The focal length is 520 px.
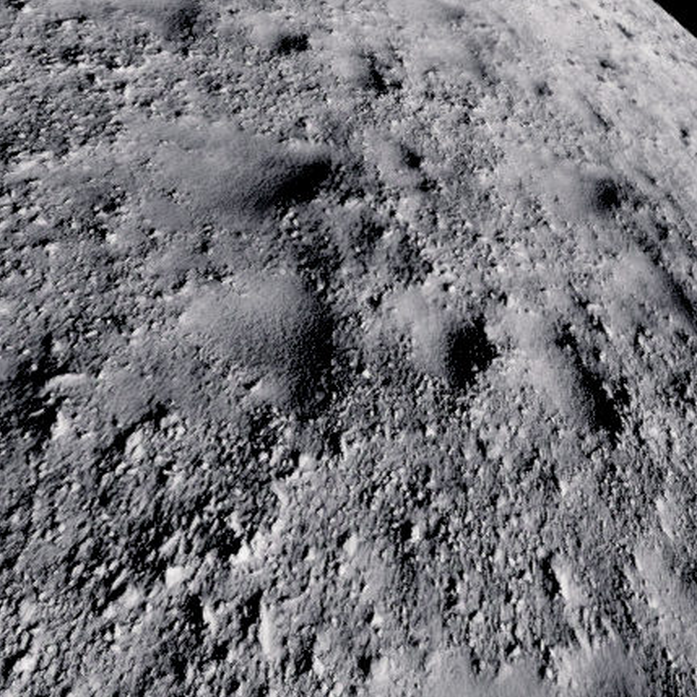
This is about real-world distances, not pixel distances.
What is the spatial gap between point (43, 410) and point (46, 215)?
139cm

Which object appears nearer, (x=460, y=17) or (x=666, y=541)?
(x=666, y=541)

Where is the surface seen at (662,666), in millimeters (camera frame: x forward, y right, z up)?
(2879, 1593, -1599)

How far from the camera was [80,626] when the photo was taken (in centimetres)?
211

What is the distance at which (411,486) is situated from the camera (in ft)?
9.69

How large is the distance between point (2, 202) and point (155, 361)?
151 cm

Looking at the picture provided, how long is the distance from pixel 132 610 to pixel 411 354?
2.10 meters

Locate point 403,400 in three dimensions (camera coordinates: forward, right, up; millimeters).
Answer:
(3267, 336, -301)

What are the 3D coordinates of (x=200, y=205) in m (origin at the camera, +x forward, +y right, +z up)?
(3.66, -1.08, 1.05)

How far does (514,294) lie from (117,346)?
303 centimetres

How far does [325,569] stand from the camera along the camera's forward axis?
2548 millimetres

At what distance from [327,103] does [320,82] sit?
1.22ft

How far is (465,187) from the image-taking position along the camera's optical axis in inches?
199

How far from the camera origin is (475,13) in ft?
27.3

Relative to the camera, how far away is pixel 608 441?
368 cm

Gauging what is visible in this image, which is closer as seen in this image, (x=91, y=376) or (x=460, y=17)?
(x=91, y=376)

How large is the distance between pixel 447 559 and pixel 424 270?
6.95ft

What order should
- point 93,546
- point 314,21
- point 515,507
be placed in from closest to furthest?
1. point 93,546
2. point 515,507
3. point 314,21

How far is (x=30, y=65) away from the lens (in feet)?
12.9

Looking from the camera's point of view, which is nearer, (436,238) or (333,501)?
(333,501)

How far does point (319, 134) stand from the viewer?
4733mm

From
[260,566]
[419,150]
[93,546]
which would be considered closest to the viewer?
[93,546]

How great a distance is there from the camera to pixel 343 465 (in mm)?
2878
